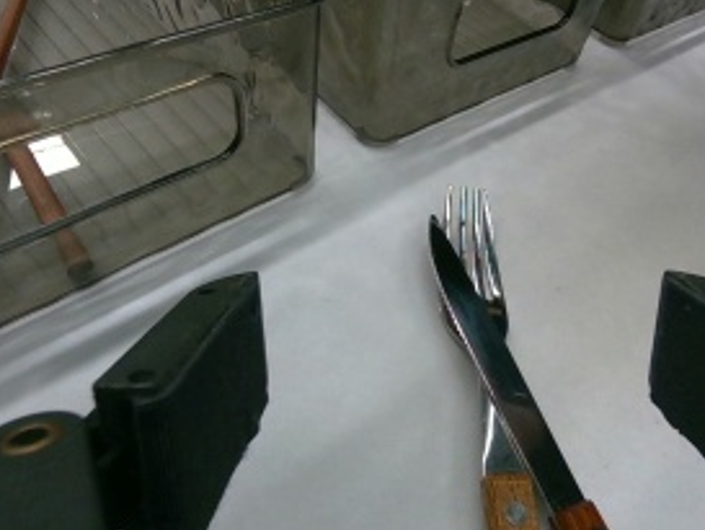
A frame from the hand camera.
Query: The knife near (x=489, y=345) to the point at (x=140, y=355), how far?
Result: distance from the knife near (x=489, y=345) to the point at (x=140, y=355) is roughly 12.3 cm
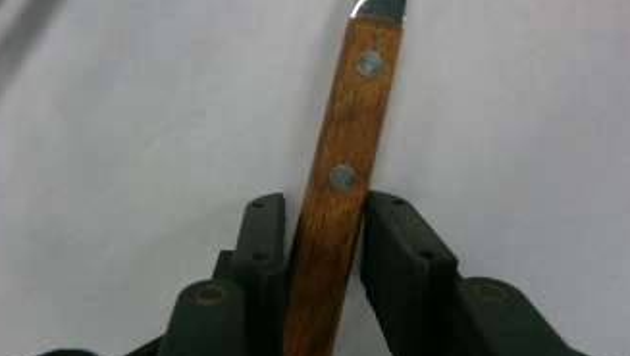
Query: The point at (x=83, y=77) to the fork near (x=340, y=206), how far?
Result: distance from the point at (x=83, y=77) to the fork near (x=340, y=206) is roughly 7.6 cm
